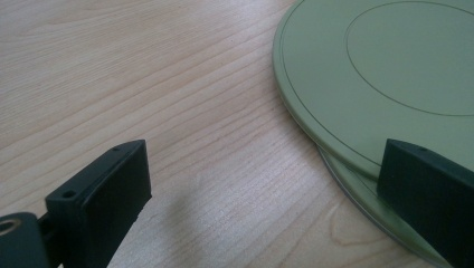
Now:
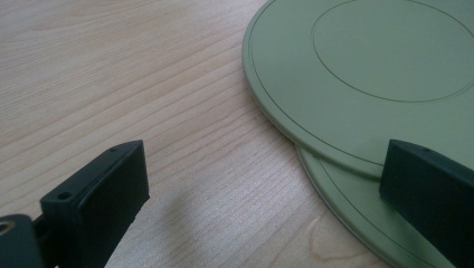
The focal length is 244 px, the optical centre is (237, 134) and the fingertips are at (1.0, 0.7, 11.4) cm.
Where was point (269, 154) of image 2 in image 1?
[288, 144]
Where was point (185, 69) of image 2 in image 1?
[201, 62]
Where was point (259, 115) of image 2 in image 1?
[278, 106]
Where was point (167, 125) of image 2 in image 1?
[185, 116]
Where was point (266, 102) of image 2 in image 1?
[288, 91]
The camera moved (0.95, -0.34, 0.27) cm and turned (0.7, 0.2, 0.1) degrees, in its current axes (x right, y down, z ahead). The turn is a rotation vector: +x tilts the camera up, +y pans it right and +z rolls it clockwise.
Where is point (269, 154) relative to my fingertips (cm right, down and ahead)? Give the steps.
Match in image 1: (288, 144)
Lens distortion: small
With the camera's turn undone = (288, 144) rotated by (-0.7, -0.2, -0.1) degrees = (287, 147)
Parallax in x = 287 - 269 = 18 px
Pixels from centre = 287 - 237 = 50 px
Depth = (focal length * move right - pixels from centre * move ahead) / parallax = (244 * 0.95 - 50 * 0.27) / 18 = (231.8 - 13.5) / 18 = 218.3 / 18 = 12.1 cm
Right of the camera = (x - centre x) * depth / focal length = (269 - 237) * 12.1 / 244 = 1.6 cm
Down from the camera = (y - centre y) * depth / focal length = (154 - 134) * 12.1 / 244 = 1.0 cm
From the fingertips = (right, down, depth) - fingertips = (1.6, 1.0, 12.1) - (1.0, 0.7, 11.4) = (0.6, 0.3, 0.7) cm
Would closing now pinch that exact spot? maybe
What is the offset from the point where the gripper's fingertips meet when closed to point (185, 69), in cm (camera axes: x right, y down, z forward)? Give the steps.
Match in image 1: (201, 62)
Lens distortion: small
With the camera's turn undone = (201, 62) rotated by (-0.7, -0.2, -0.1) degrees = (200, 65)
Parallax in x = 200 - 185 = 15 px
Pixels from centre = 200 - 237 = -37 px
Depth = (focal length * move right - pixels from centre * move ahead) / parallax = (244 * 0.95 - (-37) * 0.27) / 15 = (231.8 - (-9.99)) / 15 = 241.79 / 15 = 16.1 cm
Right of the camera = (x - centre x) * depth / focal length = (185 - 237) * 16.1 / 244 = -3.4 cm
Down from the camera = (y - centre y) * depth / focal length = (69 - 134) * 16.1 / 244 = -4.3 cm
From the fingertips = (right, down, depth) - fingertips = (-3.4, -4.3, 16.1) - (1.0, 0.7, 11.4) = (-4.4, -5.0, 4.7) cm
Would closing now pinch that exact spot? no
